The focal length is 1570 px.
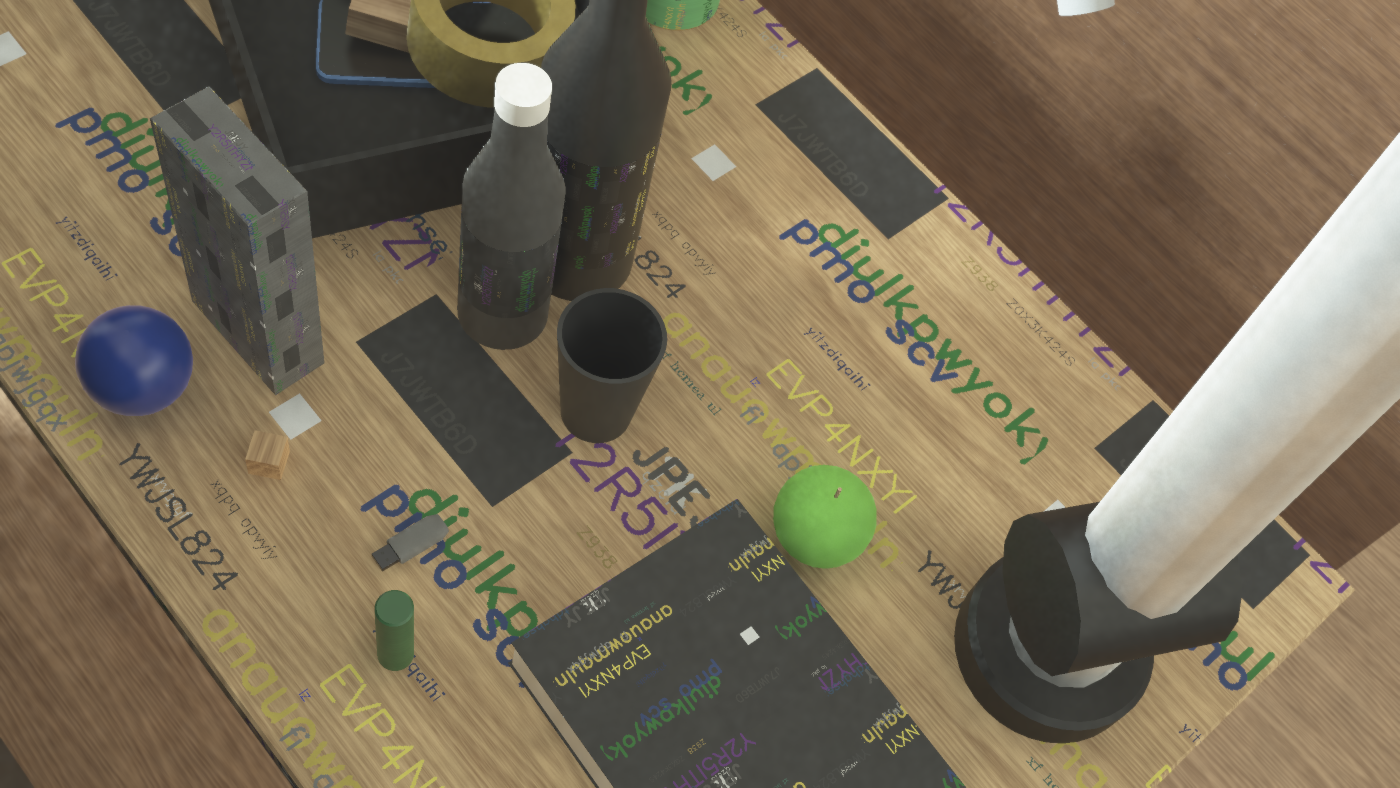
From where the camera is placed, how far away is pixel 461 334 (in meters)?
1.026

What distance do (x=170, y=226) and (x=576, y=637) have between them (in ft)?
1.293

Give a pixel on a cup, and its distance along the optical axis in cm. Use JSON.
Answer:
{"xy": [608, 350], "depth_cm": 99.2}

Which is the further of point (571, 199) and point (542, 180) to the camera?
point (571, 199)

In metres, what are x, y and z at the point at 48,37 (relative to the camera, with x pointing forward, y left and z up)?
(1.087, 0.451, 0.247)

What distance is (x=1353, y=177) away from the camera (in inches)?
47.86

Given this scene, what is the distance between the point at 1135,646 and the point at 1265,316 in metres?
0.249

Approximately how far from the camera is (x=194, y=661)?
70.57 inches

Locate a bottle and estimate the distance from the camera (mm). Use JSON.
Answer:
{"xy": [511, 217], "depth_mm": 900}

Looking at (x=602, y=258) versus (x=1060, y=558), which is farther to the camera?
(x=602, y=258)

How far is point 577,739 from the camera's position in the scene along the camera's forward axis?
884mm

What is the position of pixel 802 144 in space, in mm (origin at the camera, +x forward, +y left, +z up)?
(1147, -75, 182)

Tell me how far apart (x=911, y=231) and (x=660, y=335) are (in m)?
0.267

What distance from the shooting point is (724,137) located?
3.735ft

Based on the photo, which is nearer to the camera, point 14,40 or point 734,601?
point 734,601

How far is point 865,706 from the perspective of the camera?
0.909 m

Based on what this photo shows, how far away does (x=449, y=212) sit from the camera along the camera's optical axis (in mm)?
1070

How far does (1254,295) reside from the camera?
4.467ft

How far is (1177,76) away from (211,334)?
0.799 m
